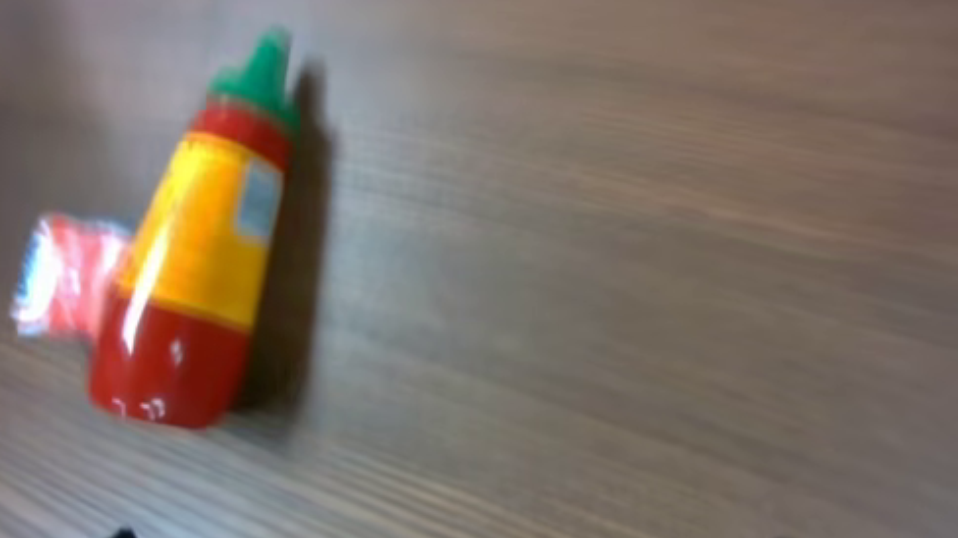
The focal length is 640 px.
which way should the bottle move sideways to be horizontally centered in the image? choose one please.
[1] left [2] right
2
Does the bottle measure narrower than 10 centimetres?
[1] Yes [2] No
1
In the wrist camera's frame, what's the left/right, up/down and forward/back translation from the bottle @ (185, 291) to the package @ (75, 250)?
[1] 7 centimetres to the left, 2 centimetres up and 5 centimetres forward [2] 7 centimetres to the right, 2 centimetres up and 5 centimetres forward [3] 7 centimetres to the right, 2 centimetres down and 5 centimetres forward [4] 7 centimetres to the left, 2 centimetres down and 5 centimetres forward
1
